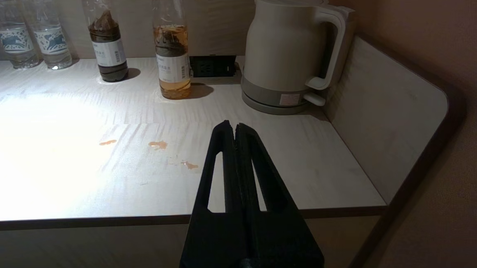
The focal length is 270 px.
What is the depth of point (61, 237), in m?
0.330
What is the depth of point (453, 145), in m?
0.263
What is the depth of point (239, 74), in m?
0.620
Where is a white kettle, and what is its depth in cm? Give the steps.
Location: (286, 34)
Edges: (246, 45), (343, 65)
Size in the image = √((343 - 246)² + (65 - 45)²) = 99 px
Actual size ≈ 16.5 cm
Distance from the camera = focal length × actual size / size in the image = 270 × 16.5 / 99 = 45.0 cm
